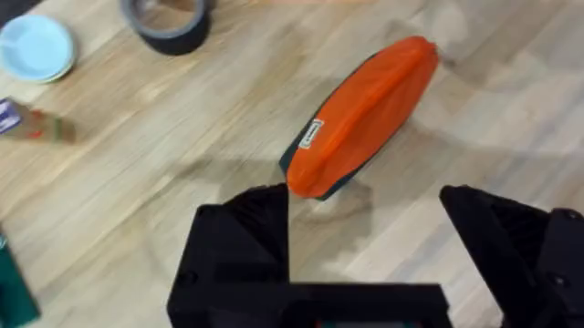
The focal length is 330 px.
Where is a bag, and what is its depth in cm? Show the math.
Pixel: (359, 116)
Opposite edges: (292, 189), (429, 42)
Size in the image = √((429 − 292)² + (189 − 42)²) = 201 px
Physical size ≈ 22.4 cm
Depth = focal length × physical size ÷ size in the image = 330 × 22.4 ÷ 201 = 36.8 cm
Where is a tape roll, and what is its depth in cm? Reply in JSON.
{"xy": [169, 22], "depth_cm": 42.0}
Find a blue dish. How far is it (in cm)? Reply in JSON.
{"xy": [37, 47], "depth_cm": 39.2}
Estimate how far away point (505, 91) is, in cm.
46.0
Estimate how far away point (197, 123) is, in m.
0.416
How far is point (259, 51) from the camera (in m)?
0.430
